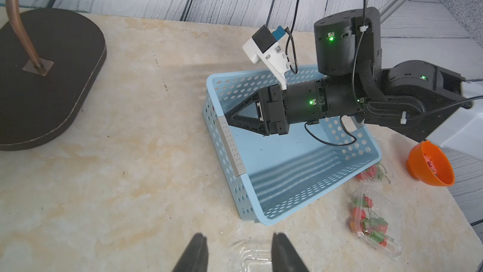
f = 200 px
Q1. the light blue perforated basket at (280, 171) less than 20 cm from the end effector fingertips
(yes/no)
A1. no

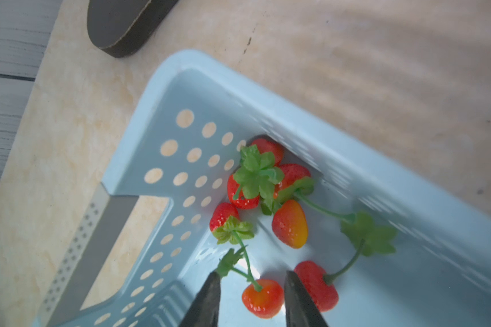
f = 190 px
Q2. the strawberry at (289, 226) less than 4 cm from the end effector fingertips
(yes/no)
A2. yes

